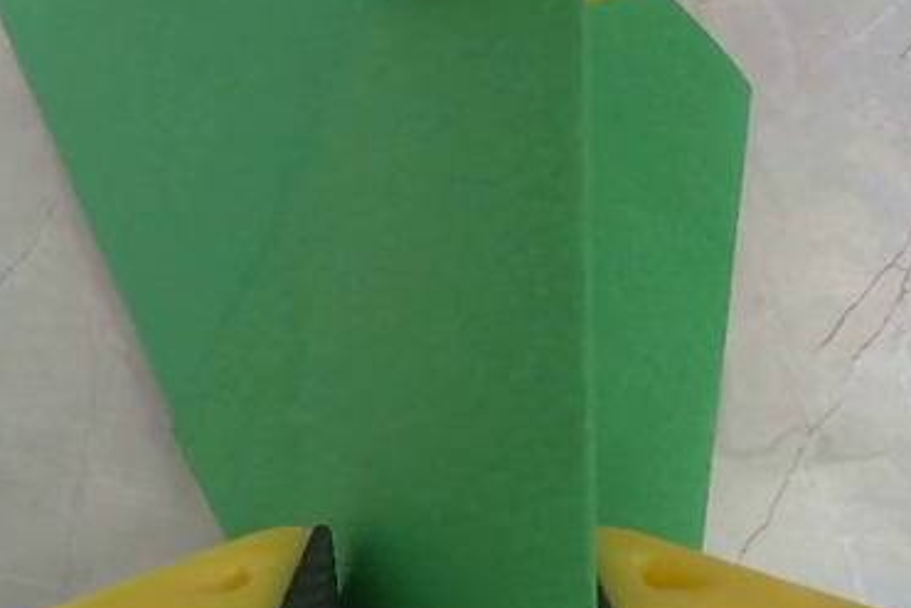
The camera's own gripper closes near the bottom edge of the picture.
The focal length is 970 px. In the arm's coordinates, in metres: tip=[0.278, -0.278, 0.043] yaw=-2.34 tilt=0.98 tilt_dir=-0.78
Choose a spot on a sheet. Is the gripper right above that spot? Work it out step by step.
Sheet: pixel (377, 237)
Going straight down, the gripper lands at: (444, 580)
Gap right in the picture ≈ -0.007 m
Gap up in the picture ≈ 0.028 m
Picture right, in the arm's axes = (cos(yaw), sin(yaw)) = (cos(-2.34), sin(-2.34)) = (-0.696, -0.718)
Picture up, in the arm's axes = (-sin(yaw), cos(yaw)) = (0.718, -0.696)
Move = gap right * picture right + gap up * picture up = -0.007 * (-0.696, -0.718) + 0.028 * (0.718, -0.696) = (0.025, -0.014) m
New position = tip + move = (0.278, -0.278) + (0.025, -0.014) = (0.303, -0.292) m
Distance to move = sqrt(0.025^2 + (-0.014)^2) = 0.029 m
Lined up (within 0.02 m)? 0.029 >= 0.02, so no
